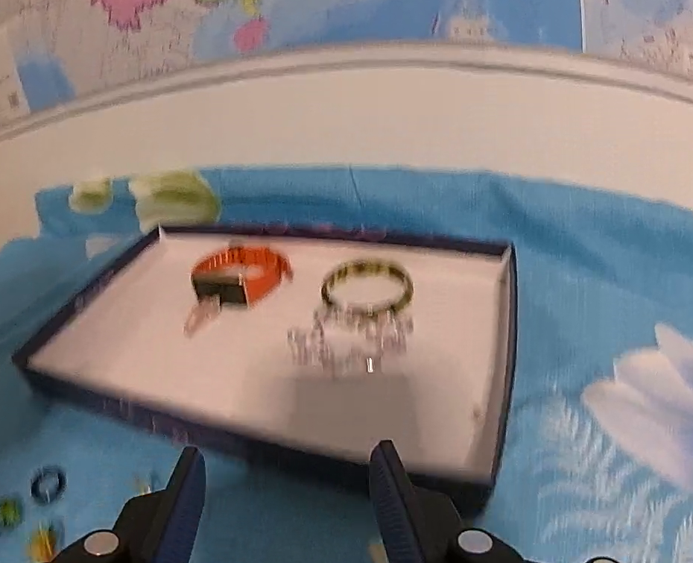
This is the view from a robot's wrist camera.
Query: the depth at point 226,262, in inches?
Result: About 13.9 in.
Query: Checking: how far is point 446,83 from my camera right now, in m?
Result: About 0.345 m.
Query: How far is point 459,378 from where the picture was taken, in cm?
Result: About 24.1 cm.
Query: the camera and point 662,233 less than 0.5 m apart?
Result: Yes.
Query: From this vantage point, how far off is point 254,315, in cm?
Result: About 30.4 cm.
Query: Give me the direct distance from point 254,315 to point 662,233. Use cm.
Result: About 33.5 cm.
